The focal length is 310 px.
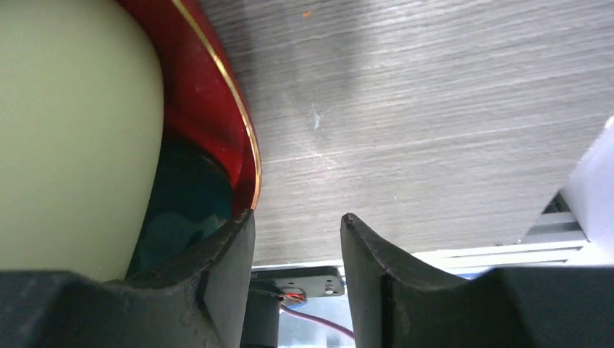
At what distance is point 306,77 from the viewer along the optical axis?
5.28 inches

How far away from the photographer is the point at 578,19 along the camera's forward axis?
0.113m

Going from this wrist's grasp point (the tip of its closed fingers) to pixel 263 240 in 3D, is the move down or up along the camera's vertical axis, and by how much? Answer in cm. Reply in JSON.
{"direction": "down", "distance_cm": 3.5}

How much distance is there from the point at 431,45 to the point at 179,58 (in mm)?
99

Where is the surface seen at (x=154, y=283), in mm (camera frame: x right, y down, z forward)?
(-31, 22, 65)

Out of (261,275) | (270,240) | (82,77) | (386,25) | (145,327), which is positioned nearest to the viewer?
(145,327)

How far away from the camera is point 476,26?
0.378 ft

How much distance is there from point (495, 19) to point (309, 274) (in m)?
0.268

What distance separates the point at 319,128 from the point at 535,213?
183 millimetres

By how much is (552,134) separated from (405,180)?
7.8 centimetres

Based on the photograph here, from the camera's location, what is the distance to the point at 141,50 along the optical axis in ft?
0.329

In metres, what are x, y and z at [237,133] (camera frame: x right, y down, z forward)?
(-0.032, -0.022, 0.155)

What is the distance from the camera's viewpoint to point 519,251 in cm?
28.3

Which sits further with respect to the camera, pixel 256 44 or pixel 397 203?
pixel 397 203

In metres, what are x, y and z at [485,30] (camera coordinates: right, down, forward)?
(0.068, -0.055, 0.116)

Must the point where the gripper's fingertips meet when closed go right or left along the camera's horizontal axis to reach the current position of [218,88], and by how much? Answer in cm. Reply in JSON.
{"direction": "left", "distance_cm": 3.4}

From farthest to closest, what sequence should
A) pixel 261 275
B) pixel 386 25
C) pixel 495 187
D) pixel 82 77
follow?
pixel 261 275, pixel 495 187, pixel 386 25, pixel 82 77

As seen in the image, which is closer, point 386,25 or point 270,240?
point 386,25

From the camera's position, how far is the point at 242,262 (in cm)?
11.7

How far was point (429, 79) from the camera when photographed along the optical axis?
0.440 feet

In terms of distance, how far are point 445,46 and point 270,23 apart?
0.068 m

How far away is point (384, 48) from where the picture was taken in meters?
0.123

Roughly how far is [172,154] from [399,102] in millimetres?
113

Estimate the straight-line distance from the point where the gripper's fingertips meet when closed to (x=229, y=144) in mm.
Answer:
52

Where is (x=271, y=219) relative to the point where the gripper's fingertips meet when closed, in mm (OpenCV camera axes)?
(-21, 13, 88)

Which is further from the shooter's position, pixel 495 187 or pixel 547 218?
pixel 547 218

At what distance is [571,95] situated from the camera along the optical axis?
140 mm
